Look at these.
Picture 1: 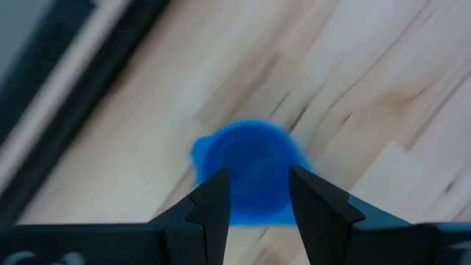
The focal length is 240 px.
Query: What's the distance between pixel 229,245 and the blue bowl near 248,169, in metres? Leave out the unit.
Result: 0.091
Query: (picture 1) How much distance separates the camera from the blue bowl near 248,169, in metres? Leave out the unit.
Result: 0.175
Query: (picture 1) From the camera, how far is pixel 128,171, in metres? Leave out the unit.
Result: 0.215
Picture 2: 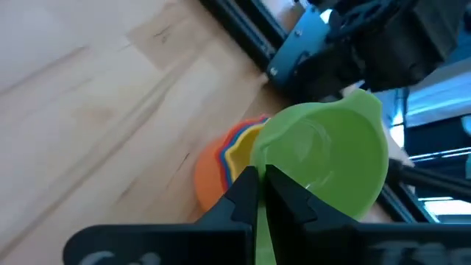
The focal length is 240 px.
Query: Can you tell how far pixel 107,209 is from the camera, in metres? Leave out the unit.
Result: 0.161
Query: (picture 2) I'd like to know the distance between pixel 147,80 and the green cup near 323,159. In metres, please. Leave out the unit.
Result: 0.161
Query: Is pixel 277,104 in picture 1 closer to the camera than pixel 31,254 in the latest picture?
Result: Nope
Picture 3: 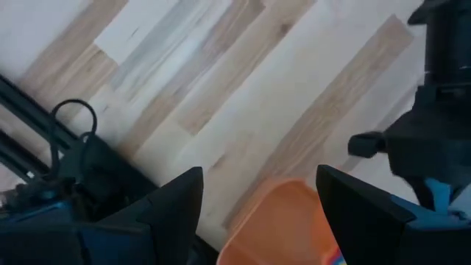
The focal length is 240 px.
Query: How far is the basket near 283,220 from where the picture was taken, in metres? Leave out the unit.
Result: 0.330
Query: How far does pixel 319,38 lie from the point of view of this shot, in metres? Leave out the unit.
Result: 0.318
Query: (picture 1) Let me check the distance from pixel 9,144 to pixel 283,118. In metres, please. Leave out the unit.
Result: 0.243
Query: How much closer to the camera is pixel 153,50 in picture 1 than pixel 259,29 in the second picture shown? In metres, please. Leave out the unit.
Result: 0.115
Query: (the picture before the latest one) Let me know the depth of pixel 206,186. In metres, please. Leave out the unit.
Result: 0.184
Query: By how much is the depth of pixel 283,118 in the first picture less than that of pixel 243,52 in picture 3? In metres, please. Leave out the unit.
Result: 0.099
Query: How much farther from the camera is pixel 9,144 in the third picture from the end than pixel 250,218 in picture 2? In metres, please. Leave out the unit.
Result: 0.147
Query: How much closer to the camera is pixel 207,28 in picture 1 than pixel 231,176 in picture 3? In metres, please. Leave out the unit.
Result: 0.117
